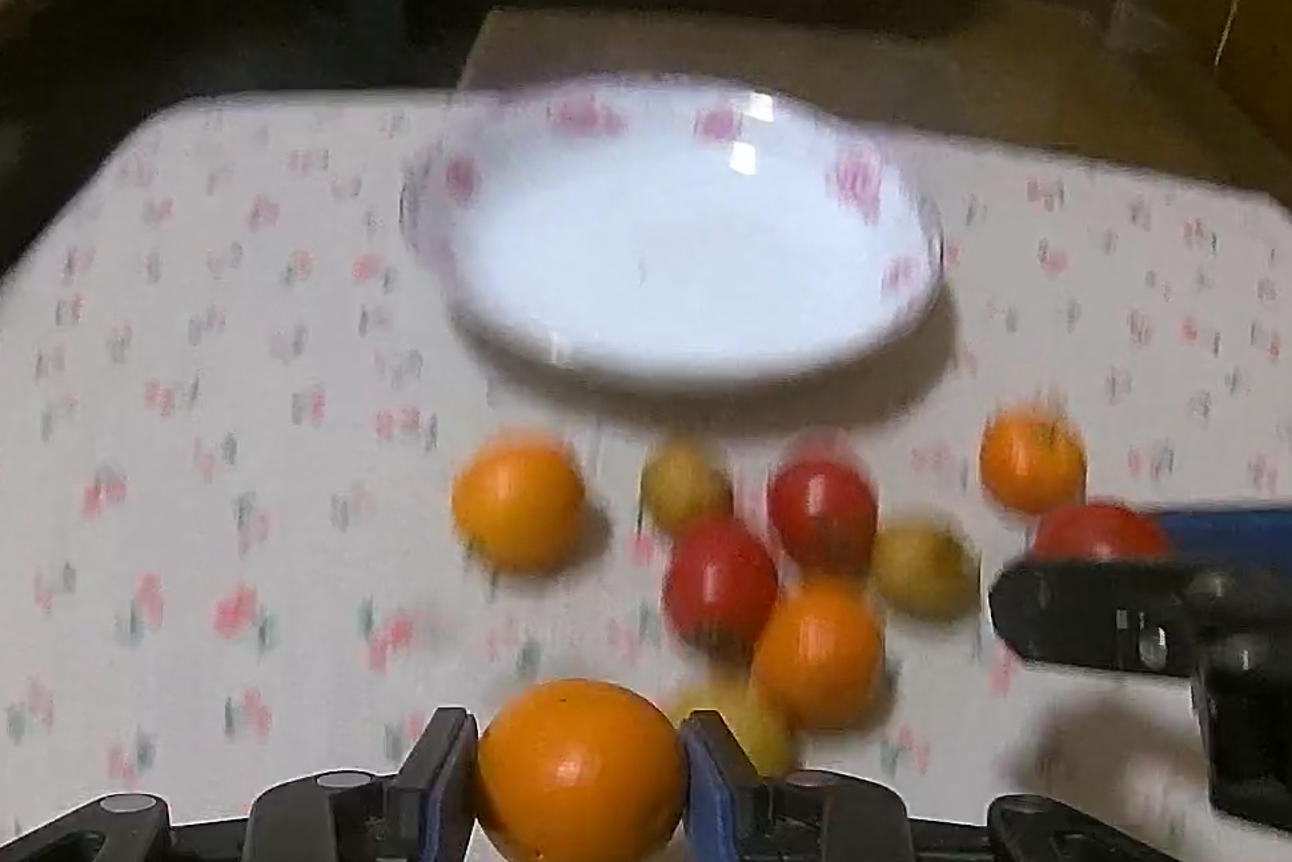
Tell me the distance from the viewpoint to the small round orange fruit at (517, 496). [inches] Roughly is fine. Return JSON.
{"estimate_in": 10}

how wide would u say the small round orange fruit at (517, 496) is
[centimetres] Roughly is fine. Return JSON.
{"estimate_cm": 3}

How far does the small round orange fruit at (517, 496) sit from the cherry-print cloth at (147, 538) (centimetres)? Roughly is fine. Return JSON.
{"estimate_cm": 11}

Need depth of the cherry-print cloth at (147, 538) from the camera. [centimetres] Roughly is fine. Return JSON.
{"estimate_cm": 26}

